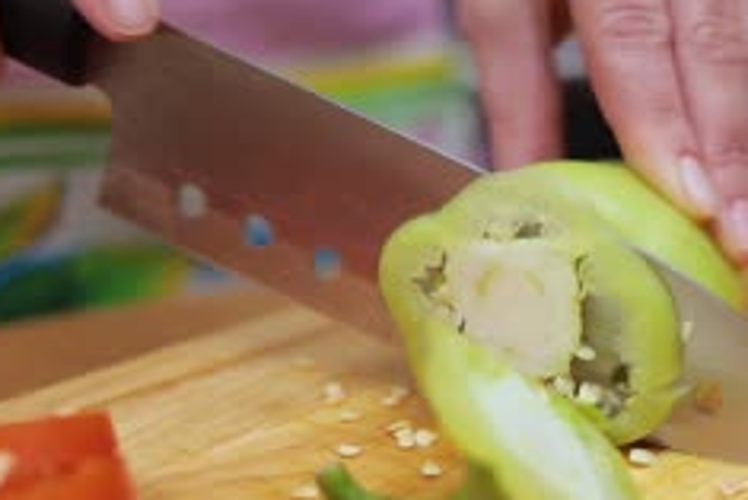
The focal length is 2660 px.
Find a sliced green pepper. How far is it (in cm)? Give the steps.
Location: (549, 297)
Opposite edges: (424, 227), (682, 390)
Apparent span = √((682 - 424)² + (390 - 227)²) = 305 px
Actual span ≈ 6.3 cm
Depth = focal length × actual span / apparent span = 2660 × 6.3 / 305 = 54.9 cm
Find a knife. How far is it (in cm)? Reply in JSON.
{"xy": [332, 195], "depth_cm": 57.3}
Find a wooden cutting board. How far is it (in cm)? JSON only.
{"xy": [338, 386], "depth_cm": 58.6}
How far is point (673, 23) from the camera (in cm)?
61.8
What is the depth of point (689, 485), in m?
0.539
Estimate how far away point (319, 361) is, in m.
0.607
